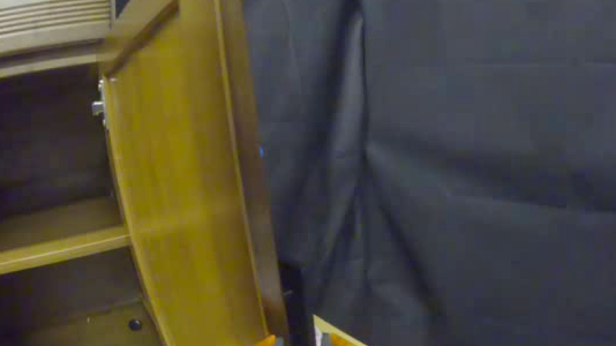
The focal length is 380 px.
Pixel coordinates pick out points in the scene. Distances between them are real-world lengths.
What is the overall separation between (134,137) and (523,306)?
0.933 m

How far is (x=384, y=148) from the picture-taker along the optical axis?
3.335 ft

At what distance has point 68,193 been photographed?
22.73 inches

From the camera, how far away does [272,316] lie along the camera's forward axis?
0.440 ft

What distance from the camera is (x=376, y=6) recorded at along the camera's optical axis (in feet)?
3.024

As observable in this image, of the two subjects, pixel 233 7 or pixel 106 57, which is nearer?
pixel 233 7

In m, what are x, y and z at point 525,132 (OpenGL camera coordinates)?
(0.470, 0.104, -0.698)

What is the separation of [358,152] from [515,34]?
0.573 meters

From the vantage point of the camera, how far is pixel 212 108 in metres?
0.128

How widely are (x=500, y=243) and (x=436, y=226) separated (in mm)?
184

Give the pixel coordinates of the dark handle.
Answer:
(301, 339)

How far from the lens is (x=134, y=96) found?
0.226 metres

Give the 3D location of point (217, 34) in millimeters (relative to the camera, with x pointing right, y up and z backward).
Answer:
(-30, 53, -114)

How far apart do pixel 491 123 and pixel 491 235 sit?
30.0cm

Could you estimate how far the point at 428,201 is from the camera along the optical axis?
0.930 metres

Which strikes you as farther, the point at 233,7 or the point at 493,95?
the point at 493,95

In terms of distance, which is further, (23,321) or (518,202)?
(518,202)

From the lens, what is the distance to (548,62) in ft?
2.046
